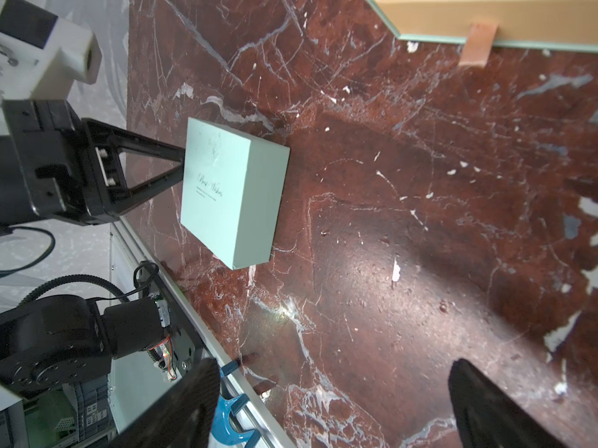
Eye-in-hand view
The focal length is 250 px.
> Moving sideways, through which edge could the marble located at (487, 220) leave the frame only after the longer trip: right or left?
Left
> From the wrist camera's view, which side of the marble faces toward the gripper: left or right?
Left
